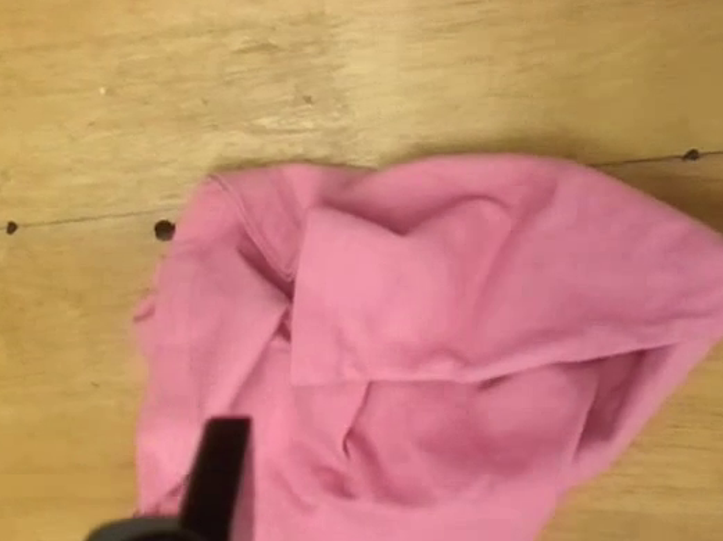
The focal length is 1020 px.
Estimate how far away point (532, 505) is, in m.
0.426
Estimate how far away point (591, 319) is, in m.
0.399
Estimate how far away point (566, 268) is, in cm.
39.8
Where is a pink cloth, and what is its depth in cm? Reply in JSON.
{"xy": [453, 312], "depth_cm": 40.6}
